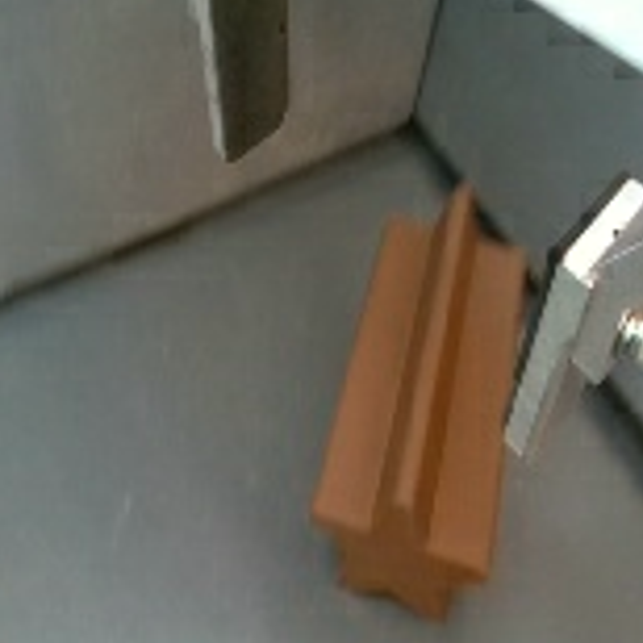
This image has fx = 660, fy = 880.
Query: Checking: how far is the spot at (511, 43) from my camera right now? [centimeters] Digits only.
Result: 30
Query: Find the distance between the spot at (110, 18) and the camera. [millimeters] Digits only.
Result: 274
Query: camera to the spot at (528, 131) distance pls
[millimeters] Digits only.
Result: 283
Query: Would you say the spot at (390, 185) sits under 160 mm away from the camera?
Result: No
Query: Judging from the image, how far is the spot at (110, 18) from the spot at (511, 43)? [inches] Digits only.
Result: 7
